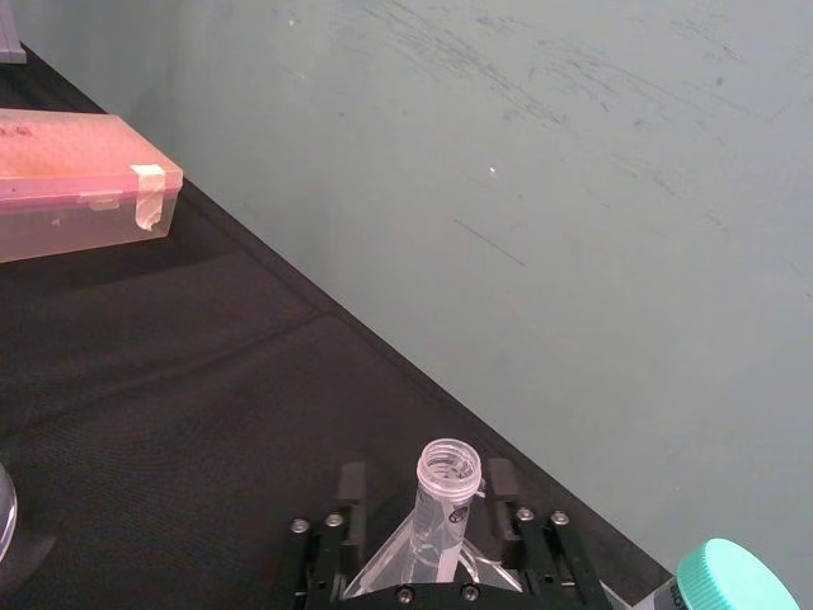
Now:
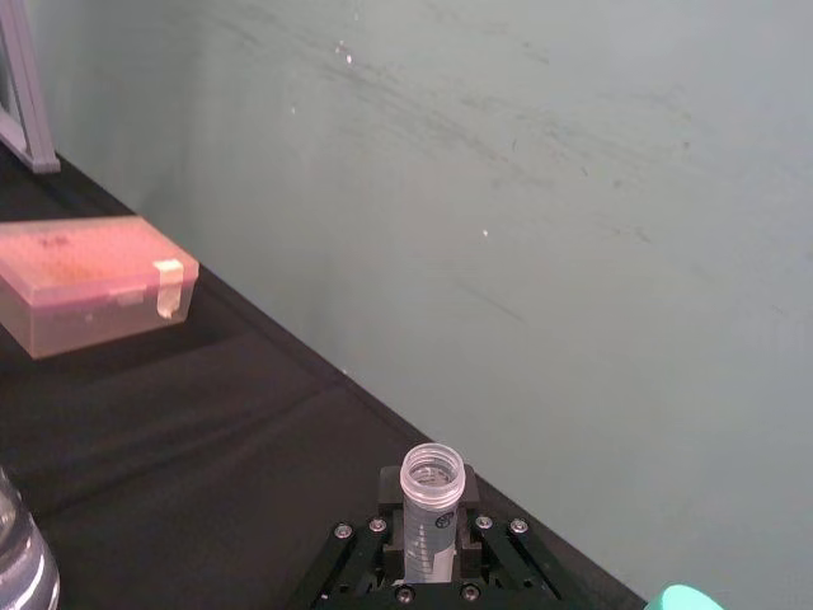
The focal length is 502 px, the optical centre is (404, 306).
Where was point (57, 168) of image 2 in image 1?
[23, 59]
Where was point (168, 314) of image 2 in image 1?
[148, 227]
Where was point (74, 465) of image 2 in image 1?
[38, 381]
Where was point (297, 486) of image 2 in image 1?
[286, 416]
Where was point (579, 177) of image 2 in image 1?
[599, 112]
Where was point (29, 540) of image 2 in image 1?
out of view
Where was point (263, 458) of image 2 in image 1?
[249, 385]
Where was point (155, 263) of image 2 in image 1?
[133, 166]
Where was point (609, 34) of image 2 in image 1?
out of view
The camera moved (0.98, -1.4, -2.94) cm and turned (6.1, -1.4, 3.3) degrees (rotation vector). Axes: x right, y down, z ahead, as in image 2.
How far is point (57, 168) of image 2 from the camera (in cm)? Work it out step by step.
In image 1: (23, 59)
Lens distortion: small
Without the rotation = (23, 59) rotated by (-6.1, 1.4, -3.3) degrees = (46, 146)
Disparity in y = 146 - 168 = -22 px
Pixels from centre = 146 - 306 = -160 px
Depth = (focal length * move down - pixels from centre * move ahead) / disparity = (502 * (-1.4) - (-160) * (-2.94)) / (-22) = (-702.8 - 470.4) / (-22) = -1173.2 / (-22) = 53.3 cm
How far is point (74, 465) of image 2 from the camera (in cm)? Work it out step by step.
In image 1: (38, 381)
Lens distortion: small
Without the rotation = (38, 381) rotated by (-6.1, 1.4, -3.3) degrees = (54, 456)
Disparity in x = 54 - 74 = -20 px
Pixels from centre = 54 - 404 = -350 px
Depth = (focal length * move right - pixels from centre * move ahead) / disparity = (502 * 0.98 - (-350) * (-2.94)) / (-20) = (491.96 - 1029) / (-20) = -537.04 / (-20) = 26.9 cm
